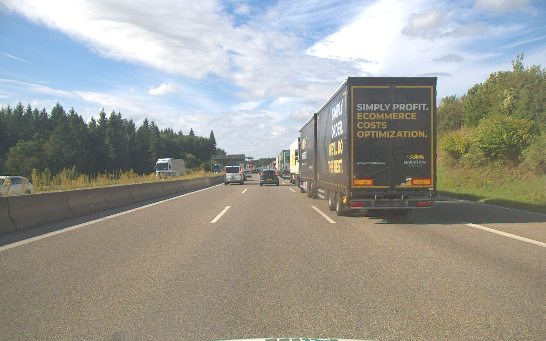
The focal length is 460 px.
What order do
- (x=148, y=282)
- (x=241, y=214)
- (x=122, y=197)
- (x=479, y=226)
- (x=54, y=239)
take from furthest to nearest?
(x=122, y=197) → (x=241, y=214) → (x=479, y=226) → (x=54, y=239) → (x=148, y=282)

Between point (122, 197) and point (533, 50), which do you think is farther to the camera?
point (122, 197)

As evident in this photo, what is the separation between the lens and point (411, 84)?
13.1 metres

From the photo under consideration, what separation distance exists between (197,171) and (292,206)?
35.2m

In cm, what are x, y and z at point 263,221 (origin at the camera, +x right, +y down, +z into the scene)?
(-42, 153, 1361)

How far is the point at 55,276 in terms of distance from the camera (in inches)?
267

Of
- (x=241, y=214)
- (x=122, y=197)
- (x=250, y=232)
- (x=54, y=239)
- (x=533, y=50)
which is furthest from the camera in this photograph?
(x=122, y=197)

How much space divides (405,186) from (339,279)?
23.1 feet

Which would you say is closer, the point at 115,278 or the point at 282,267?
the point at 115,278

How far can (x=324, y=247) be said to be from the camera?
9328mm

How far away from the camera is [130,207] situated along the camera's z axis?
771 inches

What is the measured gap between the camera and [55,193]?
14.8 meters

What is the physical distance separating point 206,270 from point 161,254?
68.4 inches

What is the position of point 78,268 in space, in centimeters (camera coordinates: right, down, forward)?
(-313, 151, 721)

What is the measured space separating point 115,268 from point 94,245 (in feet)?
8.21

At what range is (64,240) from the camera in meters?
10.1

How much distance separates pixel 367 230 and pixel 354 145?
2.34 metres

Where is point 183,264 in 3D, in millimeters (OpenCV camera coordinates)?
(-1540, 1517, 7516)

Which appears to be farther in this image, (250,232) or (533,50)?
(250,232)

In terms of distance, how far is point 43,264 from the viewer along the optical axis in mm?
7552

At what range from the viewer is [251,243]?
31.1ft

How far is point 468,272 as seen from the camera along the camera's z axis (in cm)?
694

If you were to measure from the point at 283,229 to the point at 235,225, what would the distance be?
1.56 m
